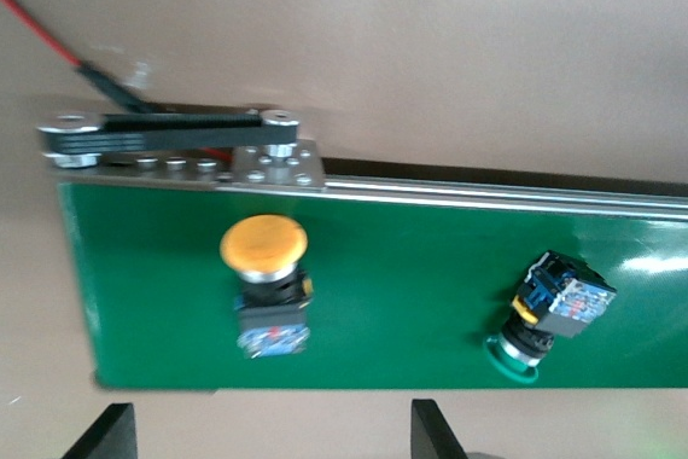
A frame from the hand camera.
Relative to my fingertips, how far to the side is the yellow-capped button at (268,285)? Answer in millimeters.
left 9 mm
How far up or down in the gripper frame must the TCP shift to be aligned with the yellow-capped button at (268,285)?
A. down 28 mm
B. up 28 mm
B
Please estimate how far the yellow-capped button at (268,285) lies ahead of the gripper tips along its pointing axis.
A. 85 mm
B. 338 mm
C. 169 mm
A
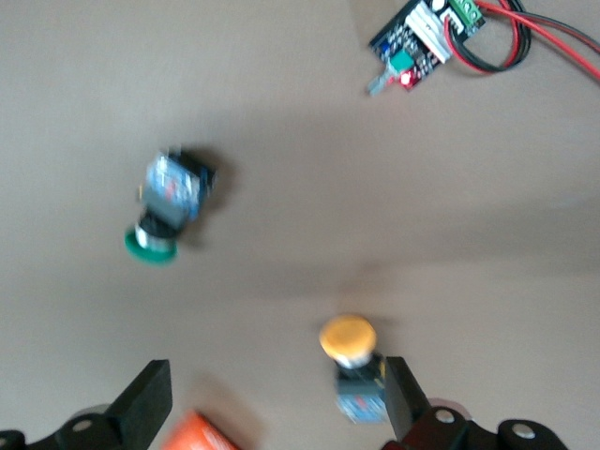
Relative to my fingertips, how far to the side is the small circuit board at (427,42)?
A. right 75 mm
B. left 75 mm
A
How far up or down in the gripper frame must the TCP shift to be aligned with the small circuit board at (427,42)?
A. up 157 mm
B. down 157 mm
A
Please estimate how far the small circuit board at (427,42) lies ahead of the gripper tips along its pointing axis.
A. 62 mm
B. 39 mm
B
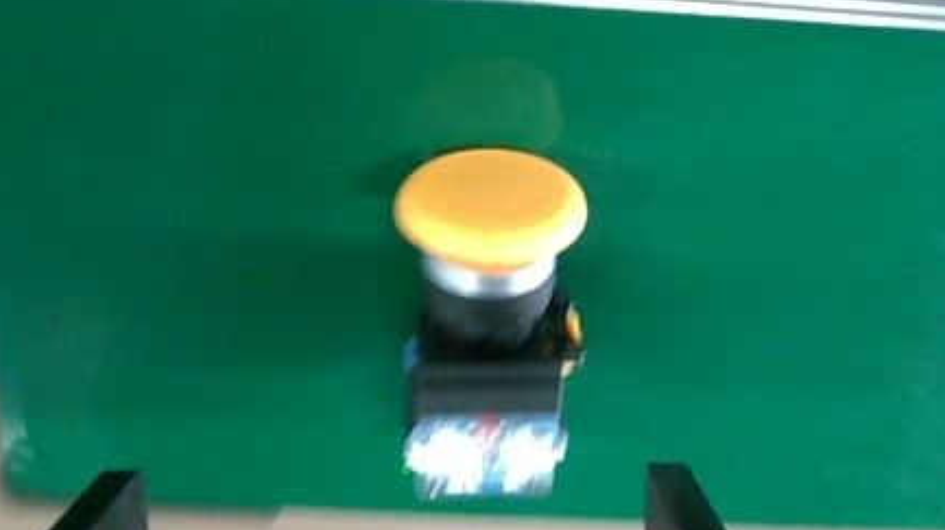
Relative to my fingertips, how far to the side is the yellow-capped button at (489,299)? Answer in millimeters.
right 18 mm
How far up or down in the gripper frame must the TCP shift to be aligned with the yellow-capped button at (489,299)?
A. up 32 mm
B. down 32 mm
A
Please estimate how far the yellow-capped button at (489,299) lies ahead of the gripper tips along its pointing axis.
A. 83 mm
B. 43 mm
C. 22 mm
C
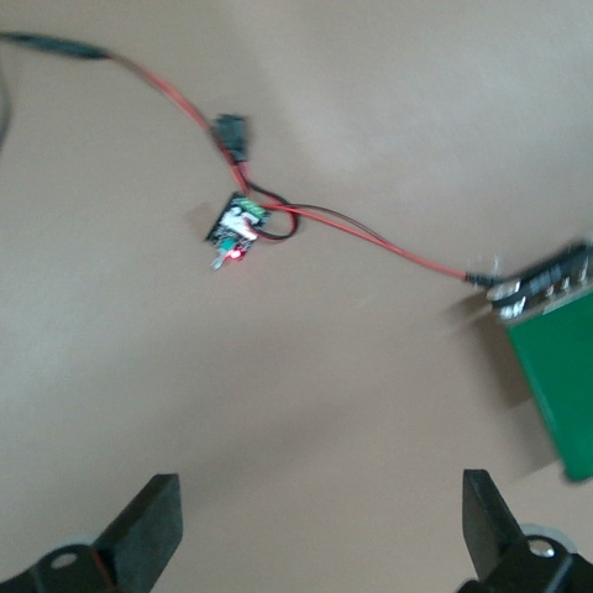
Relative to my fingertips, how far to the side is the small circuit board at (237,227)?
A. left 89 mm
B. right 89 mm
A
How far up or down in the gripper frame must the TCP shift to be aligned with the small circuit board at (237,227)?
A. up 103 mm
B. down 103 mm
A
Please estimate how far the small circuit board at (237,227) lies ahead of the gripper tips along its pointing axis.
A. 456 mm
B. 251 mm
B
